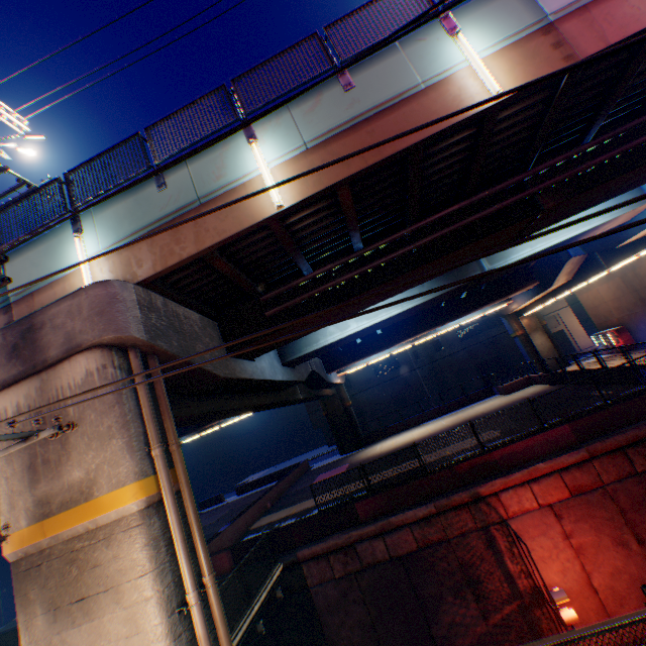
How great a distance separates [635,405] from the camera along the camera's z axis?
1229 centimetres

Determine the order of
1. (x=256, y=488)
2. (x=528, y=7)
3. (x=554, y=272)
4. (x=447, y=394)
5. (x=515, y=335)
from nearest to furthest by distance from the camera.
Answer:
1. (x=528, y=7)
2. (x=554, y=272)
3. (x=515, y=335)
4. (x=256, y=488)
5. (x=447, y=394)

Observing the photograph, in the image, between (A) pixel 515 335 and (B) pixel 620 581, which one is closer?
(B) pixel 620 581

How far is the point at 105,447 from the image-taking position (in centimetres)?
616

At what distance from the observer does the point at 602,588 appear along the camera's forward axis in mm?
11359

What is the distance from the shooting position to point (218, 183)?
763cm

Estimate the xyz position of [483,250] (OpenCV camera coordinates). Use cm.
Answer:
(542, -243, 1088)

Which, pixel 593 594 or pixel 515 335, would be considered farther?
pixel 515 335

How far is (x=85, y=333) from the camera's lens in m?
6.64

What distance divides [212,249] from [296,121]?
356cm

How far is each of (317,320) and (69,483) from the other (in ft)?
24.2

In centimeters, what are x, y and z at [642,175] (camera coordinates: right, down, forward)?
(974, -451, 985)

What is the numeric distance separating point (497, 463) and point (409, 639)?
7.38m

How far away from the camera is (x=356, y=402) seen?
46375mm

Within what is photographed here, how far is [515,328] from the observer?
33562 millimetres

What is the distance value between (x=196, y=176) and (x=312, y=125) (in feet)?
9.87

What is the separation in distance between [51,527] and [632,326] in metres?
36.7

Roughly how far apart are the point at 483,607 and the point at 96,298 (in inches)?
639

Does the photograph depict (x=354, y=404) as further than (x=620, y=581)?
Yes

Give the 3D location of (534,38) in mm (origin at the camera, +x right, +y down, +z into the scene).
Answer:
(4399, -5910, 6719)

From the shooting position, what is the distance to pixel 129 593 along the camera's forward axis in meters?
5.61

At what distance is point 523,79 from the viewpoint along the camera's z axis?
6.60 metres

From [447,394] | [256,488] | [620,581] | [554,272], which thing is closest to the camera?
[620,581]
